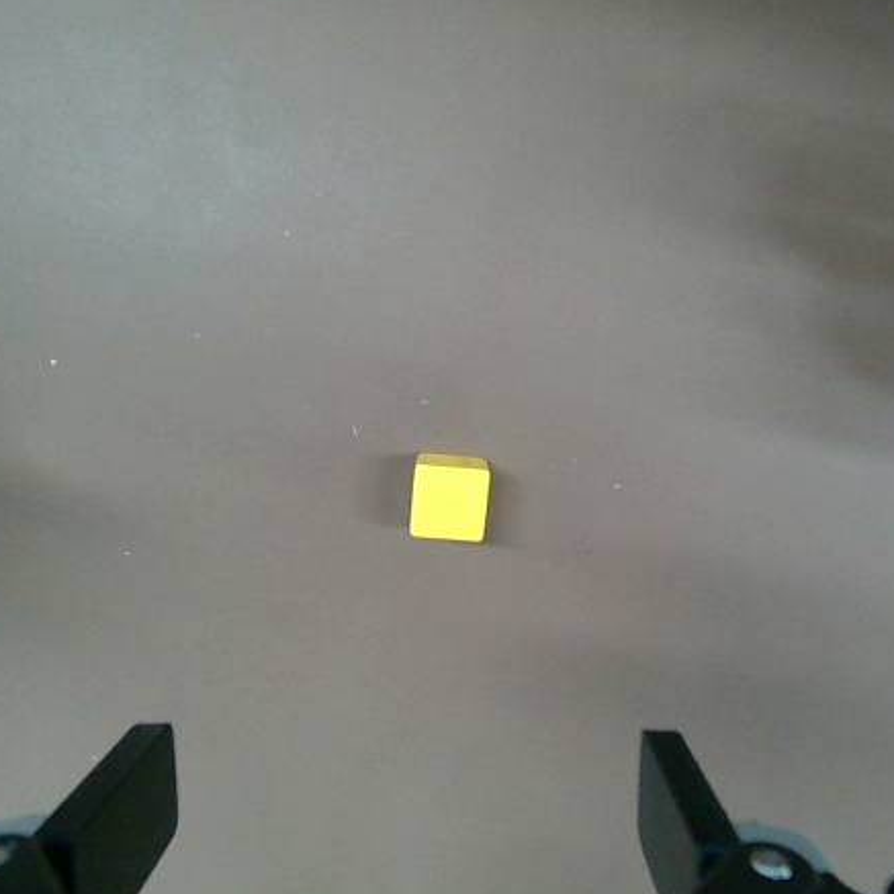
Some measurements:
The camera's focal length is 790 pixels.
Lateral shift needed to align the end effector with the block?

3 mm right.

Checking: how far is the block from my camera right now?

523 mm.

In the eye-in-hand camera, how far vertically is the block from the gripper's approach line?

3 mm up.

